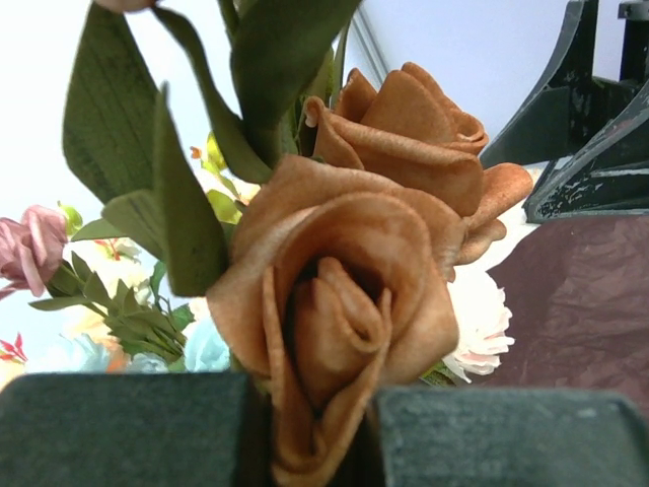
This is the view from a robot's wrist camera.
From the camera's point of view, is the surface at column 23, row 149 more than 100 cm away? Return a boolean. False
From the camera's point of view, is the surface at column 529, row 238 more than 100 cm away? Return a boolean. False
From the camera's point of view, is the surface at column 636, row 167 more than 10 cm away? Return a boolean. True
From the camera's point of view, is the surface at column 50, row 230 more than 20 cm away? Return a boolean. True
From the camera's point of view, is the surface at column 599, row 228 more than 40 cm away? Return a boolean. True
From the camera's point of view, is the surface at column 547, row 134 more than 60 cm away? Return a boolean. False
